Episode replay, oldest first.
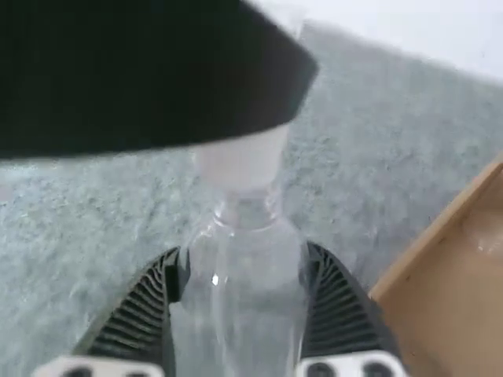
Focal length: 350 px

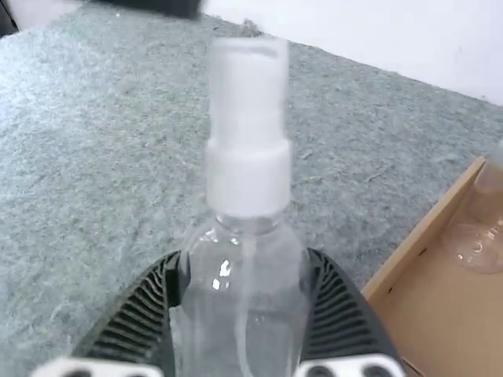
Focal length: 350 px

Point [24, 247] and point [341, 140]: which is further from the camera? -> Point [341, 140].
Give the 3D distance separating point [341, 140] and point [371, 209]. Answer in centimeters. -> 10.2 cm.
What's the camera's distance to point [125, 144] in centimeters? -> 37.0 cm.
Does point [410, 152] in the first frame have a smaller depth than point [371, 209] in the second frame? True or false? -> True.
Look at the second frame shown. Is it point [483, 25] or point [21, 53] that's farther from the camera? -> Point [21, 53].
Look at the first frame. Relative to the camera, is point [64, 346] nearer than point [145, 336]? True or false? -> False.
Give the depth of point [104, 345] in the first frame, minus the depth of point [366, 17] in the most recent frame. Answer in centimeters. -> -41.0 cm.
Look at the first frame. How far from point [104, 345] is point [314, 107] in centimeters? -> 27.8 cm.
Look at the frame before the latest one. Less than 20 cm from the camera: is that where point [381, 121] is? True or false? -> False.
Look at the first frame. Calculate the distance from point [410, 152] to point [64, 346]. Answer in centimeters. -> 27.3 cm.
